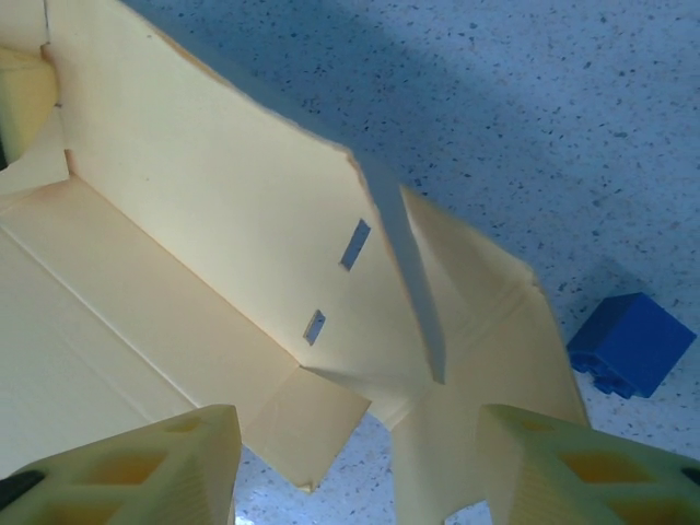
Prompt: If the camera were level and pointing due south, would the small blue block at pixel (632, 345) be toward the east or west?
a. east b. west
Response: b.

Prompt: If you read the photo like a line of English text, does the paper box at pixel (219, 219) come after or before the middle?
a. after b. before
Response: b.

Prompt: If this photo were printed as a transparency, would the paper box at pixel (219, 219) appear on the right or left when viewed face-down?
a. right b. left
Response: a.

